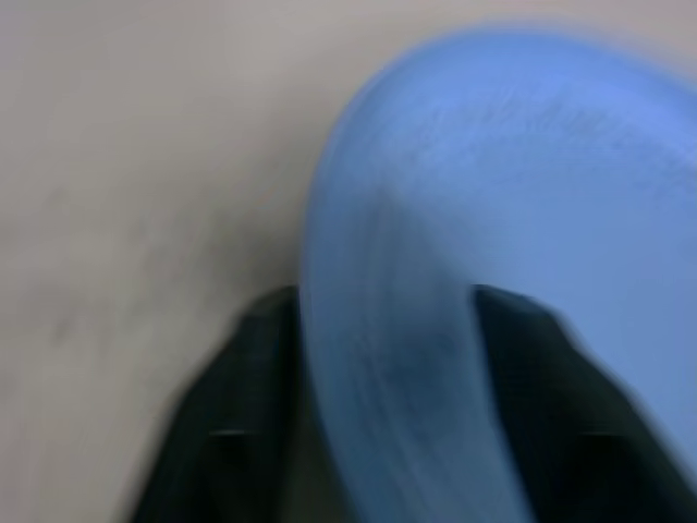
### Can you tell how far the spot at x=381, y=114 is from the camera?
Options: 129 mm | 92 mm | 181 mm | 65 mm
129 mm

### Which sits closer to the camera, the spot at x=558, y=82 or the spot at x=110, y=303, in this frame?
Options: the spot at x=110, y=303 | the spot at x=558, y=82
the spot at x=110, y=303

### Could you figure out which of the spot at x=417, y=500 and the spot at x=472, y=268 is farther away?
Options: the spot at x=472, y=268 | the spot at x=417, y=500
the spot at x=472, y=268

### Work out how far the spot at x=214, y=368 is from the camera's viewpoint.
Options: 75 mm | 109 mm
75 mm

